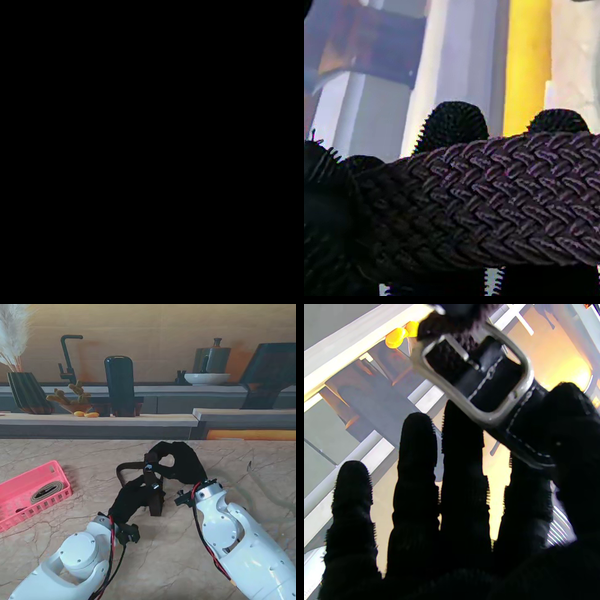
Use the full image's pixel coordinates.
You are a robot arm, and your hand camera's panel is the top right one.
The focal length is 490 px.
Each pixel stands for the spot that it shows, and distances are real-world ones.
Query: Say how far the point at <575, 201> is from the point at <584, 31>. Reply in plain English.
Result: Somewhere around 49.3 centimetres.
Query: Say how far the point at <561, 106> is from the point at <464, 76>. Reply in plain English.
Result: Somewhere around 12.3 centimetres.
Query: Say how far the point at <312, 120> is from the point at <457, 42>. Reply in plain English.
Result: Somewhere around 21.9 centimetres.
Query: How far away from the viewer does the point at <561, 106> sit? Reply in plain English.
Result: Estimated at 59.0 centimetres.
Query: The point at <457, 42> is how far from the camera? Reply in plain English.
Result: The camera is 64.0 centimetres from the point at <457, 42>.
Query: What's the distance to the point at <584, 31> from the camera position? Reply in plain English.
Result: Looks like 55.5 centimetres.
